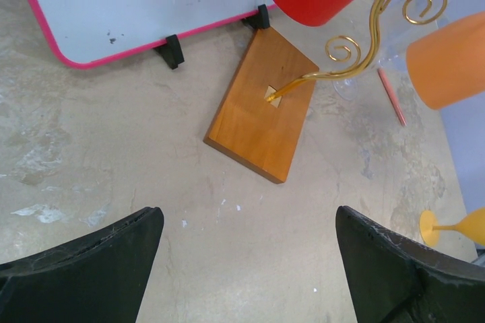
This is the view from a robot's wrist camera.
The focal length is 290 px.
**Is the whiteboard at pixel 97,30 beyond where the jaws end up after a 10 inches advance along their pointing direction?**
no

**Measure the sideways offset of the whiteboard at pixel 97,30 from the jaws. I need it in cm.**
14.6 centimeters to the left

